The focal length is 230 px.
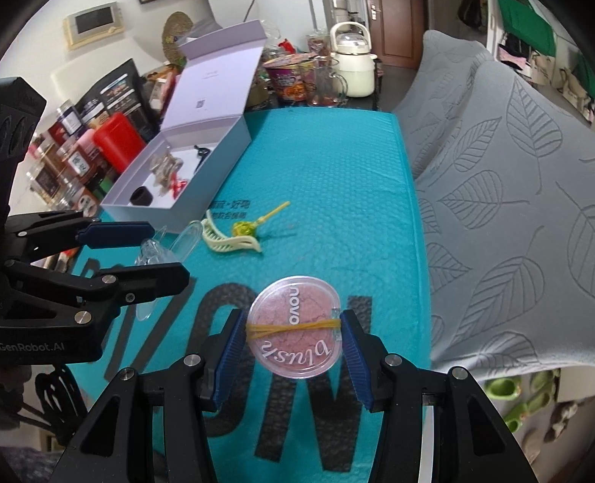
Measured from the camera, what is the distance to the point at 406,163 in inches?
11.84

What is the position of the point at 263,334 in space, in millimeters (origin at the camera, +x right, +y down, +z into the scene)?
(-17, 48, 112)

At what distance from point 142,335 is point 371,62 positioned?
66.7 cm

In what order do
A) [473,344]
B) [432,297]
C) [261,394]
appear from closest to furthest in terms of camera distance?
[261,394] < [473,344] < [432,297]

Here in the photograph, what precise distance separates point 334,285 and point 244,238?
0.369ft

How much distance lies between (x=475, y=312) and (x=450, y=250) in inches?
4.35

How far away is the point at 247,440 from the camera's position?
0.151m

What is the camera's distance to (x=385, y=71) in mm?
2495

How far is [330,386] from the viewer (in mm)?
177

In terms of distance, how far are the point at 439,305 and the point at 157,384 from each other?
0.360m

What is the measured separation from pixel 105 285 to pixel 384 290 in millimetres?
224

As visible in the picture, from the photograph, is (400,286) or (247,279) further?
(247,279)

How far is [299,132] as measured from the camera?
0.388 m

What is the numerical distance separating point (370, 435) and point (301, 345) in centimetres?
13.3

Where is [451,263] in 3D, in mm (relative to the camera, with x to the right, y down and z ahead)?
(234, 30, 297)

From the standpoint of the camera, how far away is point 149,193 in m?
0.354

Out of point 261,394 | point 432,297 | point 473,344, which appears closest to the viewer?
point 261,394

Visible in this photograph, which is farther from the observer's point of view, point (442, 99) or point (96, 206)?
point (442, 99)

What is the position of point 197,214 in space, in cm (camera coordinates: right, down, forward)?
(-14.1, -3.9, 30.6)

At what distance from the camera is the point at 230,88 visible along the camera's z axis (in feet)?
1.215

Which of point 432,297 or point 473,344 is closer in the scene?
point 473,344

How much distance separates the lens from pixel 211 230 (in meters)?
0.280

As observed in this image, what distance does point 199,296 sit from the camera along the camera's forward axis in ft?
0.816
